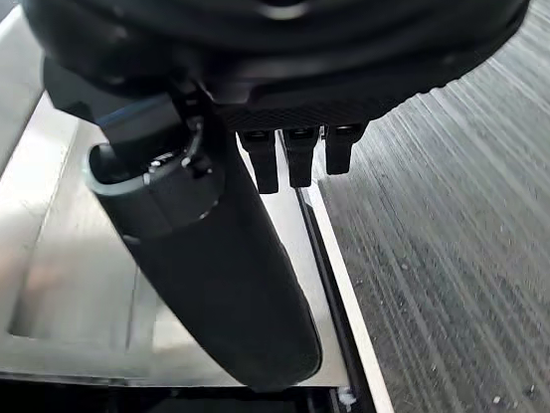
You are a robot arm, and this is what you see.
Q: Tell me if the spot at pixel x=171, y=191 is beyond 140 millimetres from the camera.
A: No
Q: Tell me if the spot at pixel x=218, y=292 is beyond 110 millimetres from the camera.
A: No
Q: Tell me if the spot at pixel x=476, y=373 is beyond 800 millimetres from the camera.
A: No
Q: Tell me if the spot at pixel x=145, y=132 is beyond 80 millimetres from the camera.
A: No
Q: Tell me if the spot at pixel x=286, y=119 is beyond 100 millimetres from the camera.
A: No
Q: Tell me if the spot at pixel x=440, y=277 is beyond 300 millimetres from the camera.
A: Yes
